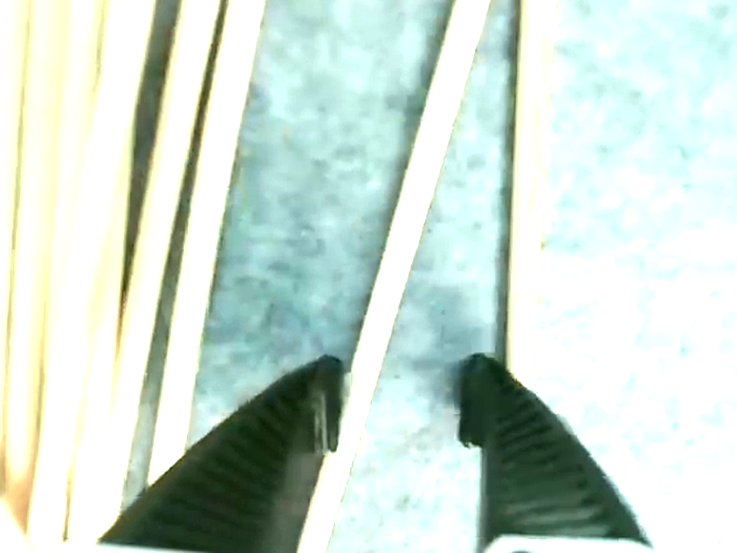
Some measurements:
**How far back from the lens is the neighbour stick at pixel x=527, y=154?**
Approximately 13 centimetres

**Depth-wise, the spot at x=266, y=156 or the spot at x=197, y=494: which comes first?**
The spot at x=197, y=494

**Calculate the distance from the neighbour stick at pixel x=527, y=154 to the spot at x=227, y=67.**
Approximately 7 centimetres

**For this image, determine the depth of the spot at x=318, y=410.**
Approximately 12 centimetres

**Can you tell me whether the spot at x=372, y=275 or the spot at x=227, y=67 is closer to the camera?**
The spot at x=227, y=67

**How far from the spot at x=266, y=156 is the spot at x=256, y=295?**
Approximately 4 centimetres

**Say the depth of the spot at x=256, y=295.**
Approximately 15 centimetres

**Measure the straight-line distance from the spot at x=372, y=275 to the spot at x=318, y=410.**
Approximately 4 centimetres

